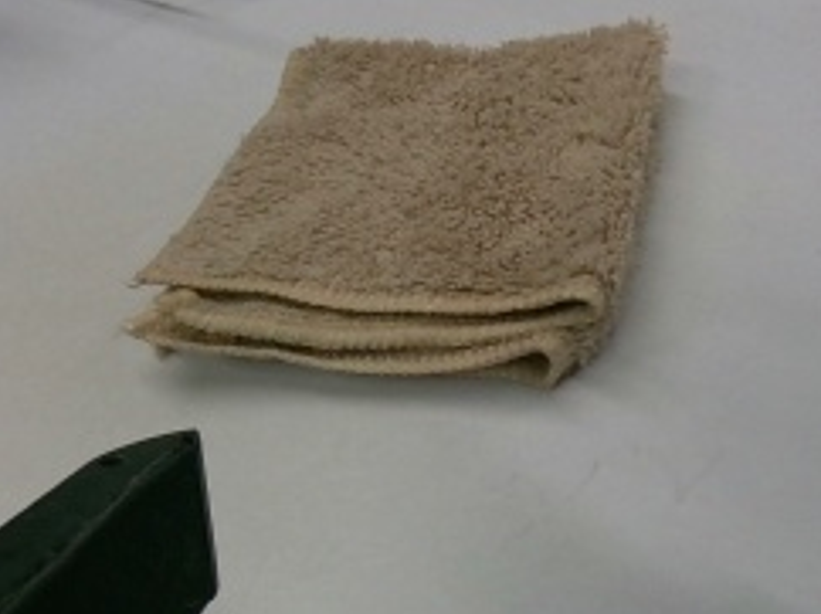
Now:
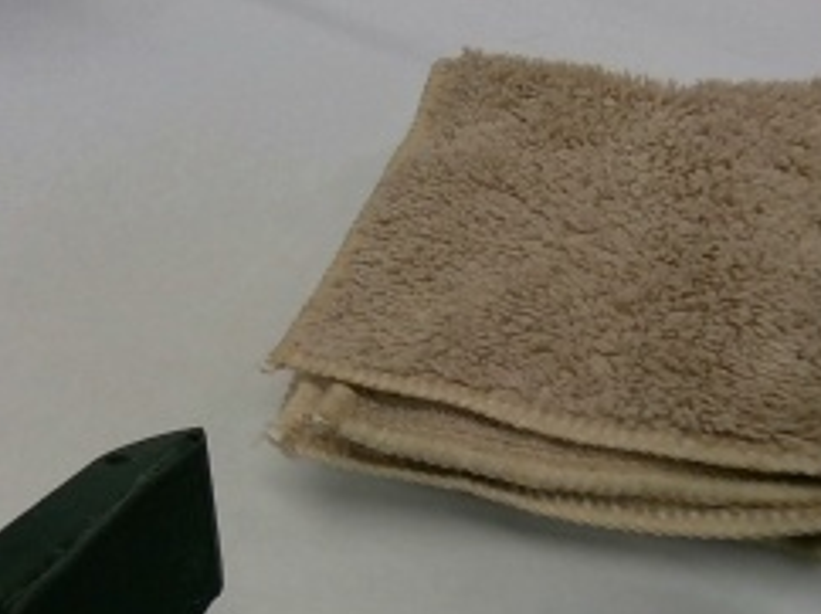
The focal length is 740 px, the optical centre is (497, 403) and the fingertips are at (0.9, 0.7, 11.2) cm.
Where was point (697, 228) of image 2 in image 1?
[476, 150]
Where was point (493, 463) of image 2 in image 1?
[293, 332]
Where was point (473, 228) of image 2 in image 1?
[305, 171]
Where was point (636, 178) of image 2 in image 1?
[439, 120]
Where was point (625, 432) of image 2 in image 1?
[393, 298]
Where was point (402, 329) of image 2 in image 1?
[239, 247]
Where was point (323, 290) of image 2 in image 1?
[187, 227]
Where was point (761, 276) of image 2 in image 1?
[519, 178]
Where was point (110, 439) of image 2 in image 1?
[31, 363]
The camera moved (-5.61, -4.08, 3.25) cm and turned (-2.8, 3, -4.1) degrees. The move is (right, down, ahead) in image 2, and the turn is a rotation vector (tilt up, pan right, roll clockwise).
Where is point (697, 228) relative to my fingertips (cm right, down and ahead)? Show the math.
Match in image 1: (476, 150)
Lens distortion: small
Without the rotation = (476, 150) rotated by (2.8, -3, 4.1) degrees = (456, 106)
Disparity in x = 456 − 697 = -241 px
Pixels from centre = 456 − 497 = -41 px
Depth = (focal length × move right − pixels from centre × move ahead) ÷ disparity = (740 × (-5.61) − (-41) × 3.25) ÷ (-241) = (-4151.4 − (-133.25)) ÷ (-241) = -4018.15 ÷ (-241) = 16.7 cm
Right of the camera = (x − centre x) × depth ÷ focal length = (697 − 497) × 16.7 ÷ 740 = 4.5 cm
Down from the camera = (y − centre y) × depth ÷ focal length = (228 − 403) × 16.7 ÷ 740 = -3.9 cm
From the fingertips = (right, down, depth) − fingertips = (4.5, -3.9, 16.7) − (0.9, 0.7, 11.2) = (3.6, -4.6, 5.5) cm
Would closing now pinch that exact spot? no
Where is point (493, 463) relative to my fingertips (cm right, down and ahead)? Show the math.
Match in image 1: (293, 332)
Lens distortion: small
Without the rotation = (293, 332) rotated by (2.8, -3, 4.1) degrees = (256, 278)
Disparity in x = 256 − 493 = -237 px
Pixels from centre = 256 − 497 = -241 px
Depth = (focal length × move right − pixels from centre × move ahead) ÷ disparity = (740 × (-5.61) − (-241) × 3.25) ÷ (-237) = (-4151.4 − (-783.25)) ÷ (-237) = -3368.15 ÷ (-237) = 14.2 cm
Right of the camera = (x − centre x) × depth ÷ focal length = (493 − 497) × 14.2 ÷ 740 = -0.1 cm
Down from the camera = (y − centre y) × depth ÷ focal length = (463 − 403) × 14.2 ÷ 740 = 1.2 cm
From the fingertips = (right, down, depth) − fingertips = (-0.1, 1.2, 14.2) − (0.9, 0.7, 11.2) = (-1.0, 0.5, 3.0) cm
Would closing now pinch that exact spot? no
